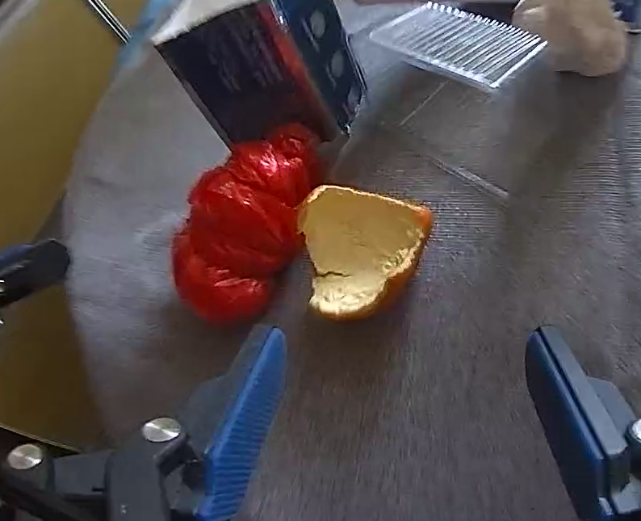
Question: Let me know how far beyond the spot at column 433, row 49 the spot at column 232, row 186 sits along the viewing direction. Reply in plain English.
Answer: The spot at column 232, row 186 is more remote from the camera than the spot at column 433, row 49 by 2.8 cm.

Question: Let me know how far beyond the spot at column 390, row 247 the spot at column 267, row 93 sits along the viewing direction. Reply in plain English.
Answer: The spot at column 267, row 93 is more remote from the camera than the spot at column 390, row 247 by 3.6 cm.

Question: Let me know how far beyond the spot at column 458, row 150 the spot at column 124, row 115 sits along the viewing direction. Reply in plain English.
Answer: The spot at column 124, row 115 is more remote from the camera than the spot at column 458, row 150 by 17.1 cm.

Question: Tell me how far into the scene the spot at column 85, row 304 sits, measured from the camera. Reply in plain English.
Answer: Looking through the camera, the spot at column 85, row 304 is about 27.4 cm away.

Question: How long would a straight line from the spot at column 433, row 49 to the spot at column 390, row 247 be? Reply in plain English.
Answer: Measured point to point, the spot at column 433, row 49 and the spot at column 390, row 247 are 7.1 cm apart.

